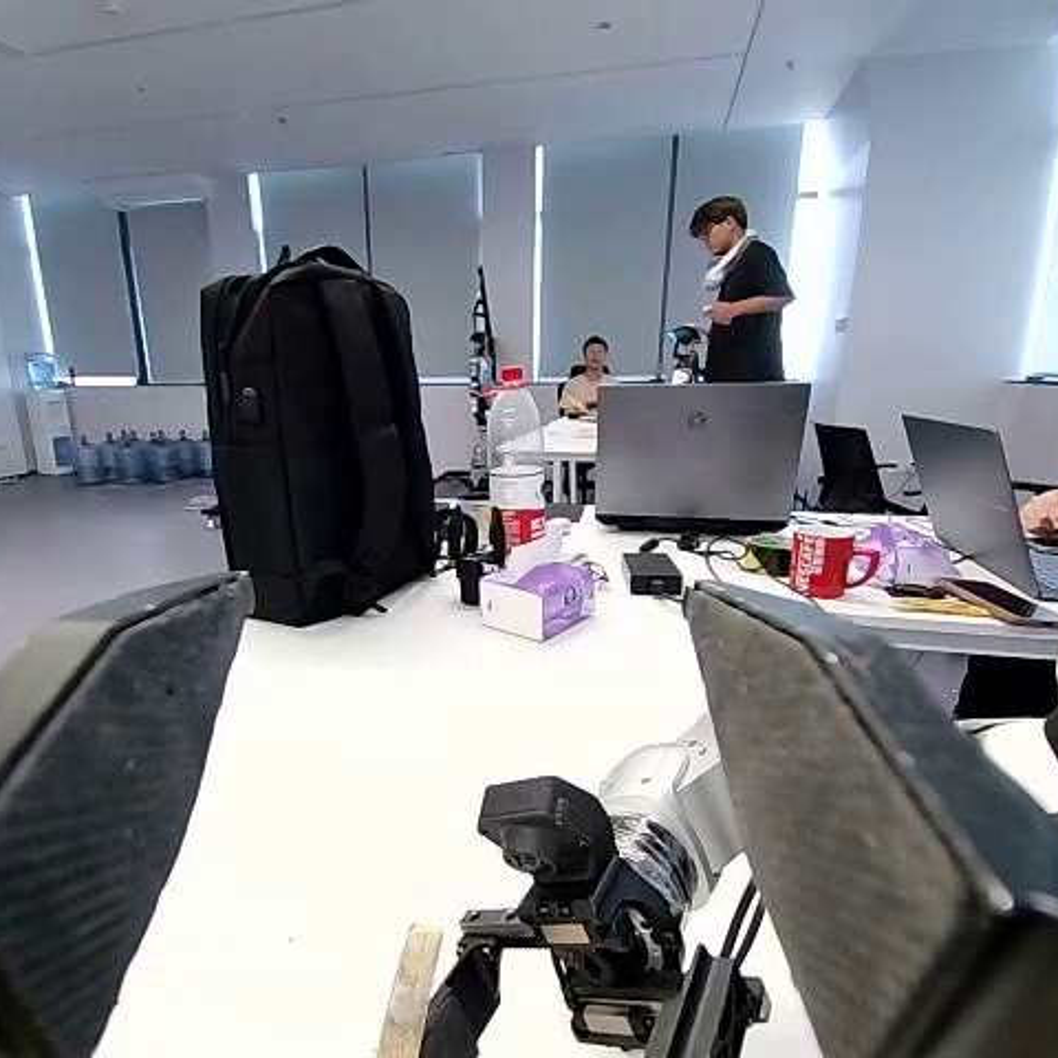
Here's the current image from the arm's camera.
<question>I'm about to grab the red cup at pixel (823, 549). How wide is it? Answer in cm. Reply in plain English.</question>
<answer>About 9.3 centimeters across.</answer>
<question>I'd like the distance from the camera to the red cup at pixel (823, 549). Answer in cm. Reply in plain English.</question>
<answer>The camera is 86.3 centimeters from the red cup at pixel (823, 549).</answer>
